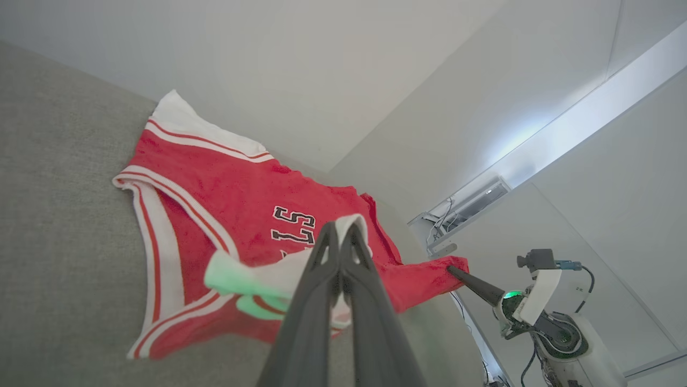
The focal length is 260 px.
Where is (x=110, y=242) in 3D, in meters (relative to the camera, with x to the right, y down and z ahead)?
(-0.160, 0.041, 0.175)

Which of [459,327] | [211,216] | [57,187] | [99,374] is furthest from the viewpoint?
[459,327]

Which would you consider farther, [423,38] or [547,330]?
[423,38]

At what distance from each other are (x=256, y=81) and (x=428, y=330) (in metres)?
0.54

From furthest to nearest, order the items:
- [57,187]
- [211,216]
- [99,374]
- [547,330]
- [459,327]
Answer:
[459,327] > [547,330] > [211,216] > [57,187] > [99,374]

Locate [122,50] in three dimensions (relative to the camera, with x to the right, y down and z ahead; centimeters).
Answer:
(-33.4, -20.2, 38.4)

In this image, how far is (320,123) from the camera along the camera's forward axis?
658 millimetres

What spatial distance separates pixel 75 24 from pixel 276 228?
40.2 centimetres

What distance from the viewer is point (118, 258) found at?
0.564 ft

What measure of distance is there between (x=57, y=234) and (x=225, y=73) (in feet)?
1.31

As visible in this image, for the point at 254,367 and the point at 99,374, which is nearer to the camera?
the point at 99,374

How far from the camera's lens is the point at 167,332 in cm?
16.2

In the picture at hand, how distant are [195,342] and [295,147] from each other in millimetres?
546

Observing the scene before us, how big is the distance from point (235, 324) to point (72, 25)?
0.46 meters

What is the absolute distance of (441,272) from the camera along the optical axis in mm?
408

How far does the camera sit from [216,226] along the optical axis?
0.780 feet

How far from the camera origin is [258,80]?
0.51 meters

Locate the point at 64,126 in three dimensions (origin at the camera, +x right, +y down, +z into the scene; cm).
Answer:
(-23.4, -4.8, 20.9)

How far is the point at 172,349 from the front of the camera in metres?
0.16

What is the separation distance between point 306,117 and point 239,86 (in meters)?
0.17

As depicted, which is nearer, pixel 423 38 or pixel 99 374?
pixel 99 374

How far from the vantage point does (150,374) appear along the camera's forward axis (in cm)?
14.5

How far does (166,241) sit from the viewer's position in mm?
200
